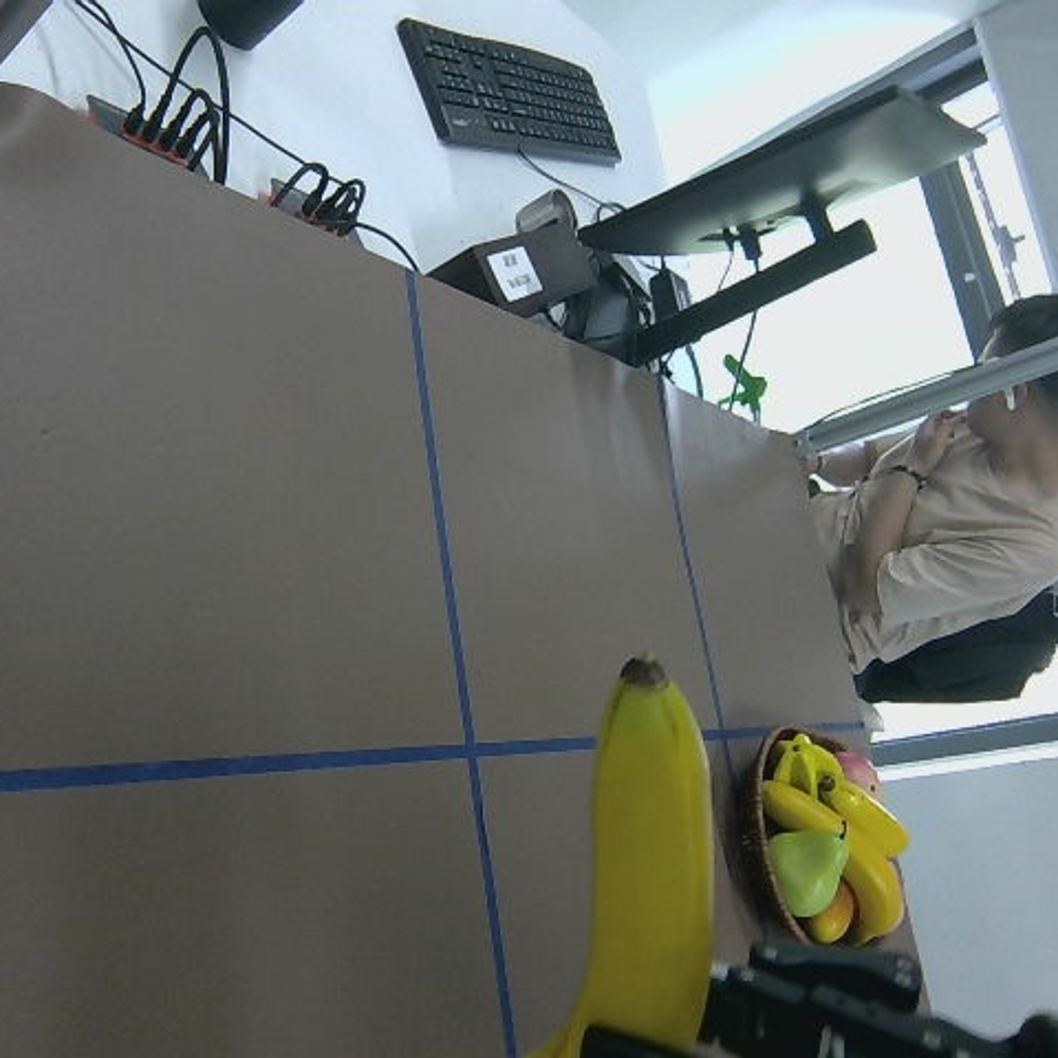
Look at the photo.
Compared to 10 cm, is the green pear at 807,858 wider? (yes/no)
No.
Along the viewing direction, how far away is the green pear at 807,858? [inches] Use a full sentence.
Along the camera's viewing axis, the green pear at 807,858 is 37.7 in out.
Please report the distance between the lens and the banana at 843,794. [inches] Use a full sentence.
Seen from the camera, the banana at 843,794 lies at a depth of 40.0 in.
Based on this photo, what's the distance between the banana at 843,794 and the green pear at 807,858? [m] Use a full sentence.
In the real scene, the banana at 843,794 and the green pear at 807,858 are separated by 0.093 m, point to point.
